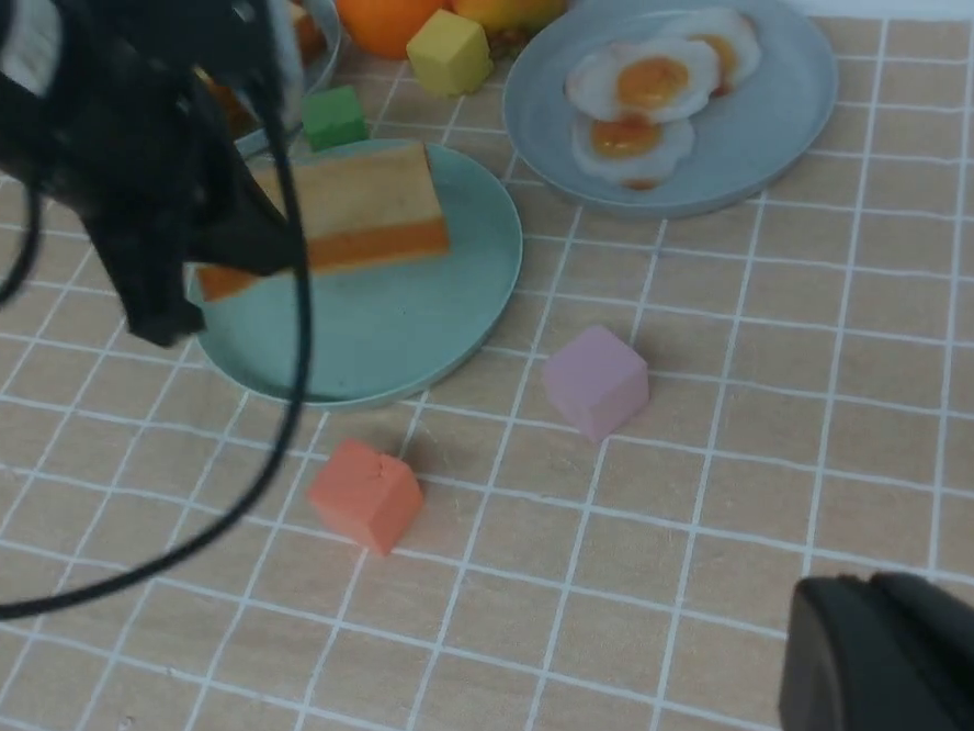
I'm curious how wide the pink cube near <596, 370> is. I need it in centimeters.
Approximately 4.6 centimeters.
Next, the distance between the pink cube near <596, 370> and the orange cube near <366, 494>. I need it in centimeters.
Straight line: 11.9 centimeters.
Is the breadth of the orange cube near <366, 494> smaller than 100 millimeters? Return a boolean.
true
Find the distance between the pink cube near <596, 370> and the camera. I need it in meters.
Estimated at 0.458 meters.
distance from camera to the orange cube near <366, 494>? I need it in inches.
Around 17.5 inches.
